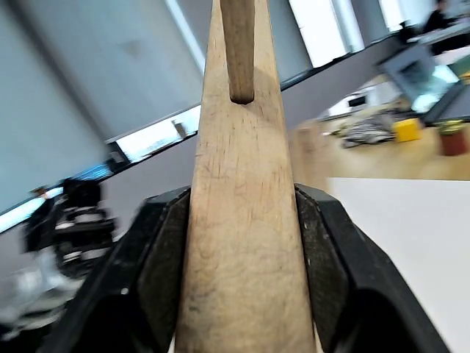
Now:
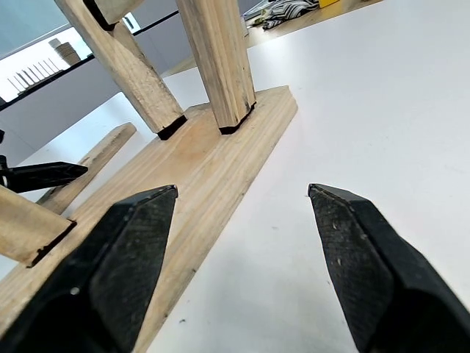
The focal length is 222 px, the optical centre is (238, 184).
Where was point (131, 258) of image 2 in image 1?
on the gripper
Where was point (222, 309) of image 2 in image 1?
out of view
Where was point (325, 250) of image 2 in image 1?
on the gripper
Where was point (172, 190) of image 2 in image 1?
on the gripper
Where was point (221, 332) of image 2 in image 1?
out of view
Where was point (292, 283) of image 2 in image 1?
out of view
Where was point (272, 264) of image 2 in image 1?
out of view
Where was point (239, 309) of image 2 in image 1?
out of view
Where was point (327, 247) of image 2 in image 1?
on the gripper
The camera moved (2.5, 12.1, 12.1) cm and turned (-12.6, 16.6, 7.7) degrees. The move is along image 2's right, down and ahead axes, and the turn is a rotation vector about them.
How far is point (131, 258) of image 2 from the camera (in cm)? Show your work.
In image 1: it moves with the camera, so can't triangulate
Depth: about 6.3 cm
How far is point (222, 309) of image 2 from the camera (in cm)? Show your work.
In image 1: out of view, so can't triangulate
Depth: about 10.3 cm
